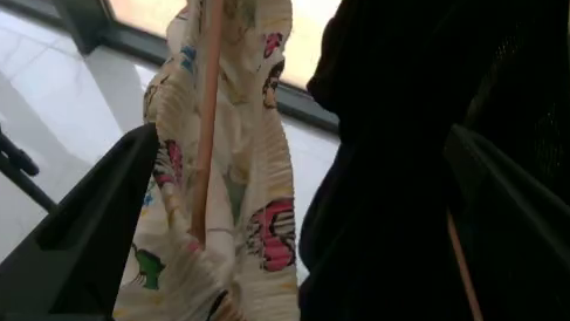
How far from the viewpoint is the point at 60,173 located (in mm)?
1014

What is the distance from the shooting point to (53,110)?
43.32 inches

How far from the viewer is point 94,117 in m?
1.10

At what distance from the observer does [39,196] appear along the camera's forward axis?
72.1 cm

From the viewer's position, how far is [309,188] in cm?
101.9

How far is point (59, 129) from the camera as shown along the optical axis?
1.07 m

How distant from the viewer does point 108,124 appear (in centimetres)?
108.8

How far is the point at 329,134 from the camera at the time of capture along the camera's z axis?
1.10m
